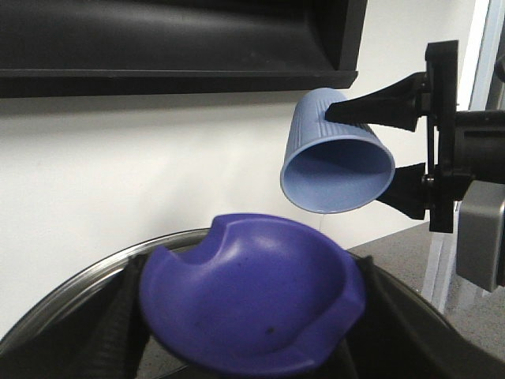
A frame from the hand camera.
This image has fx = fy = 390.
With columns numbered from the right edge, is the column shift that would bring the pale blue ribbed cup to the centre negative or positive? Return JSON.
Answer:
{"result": "positive"}
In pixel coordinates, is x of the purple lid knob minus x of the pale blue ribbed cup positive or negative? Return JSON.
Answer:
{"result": "negative"}
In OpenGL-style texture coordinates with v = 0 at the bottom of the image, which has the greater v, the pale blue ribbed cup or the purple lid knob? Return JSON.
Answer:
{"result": "the pale blue ribbed cup"}
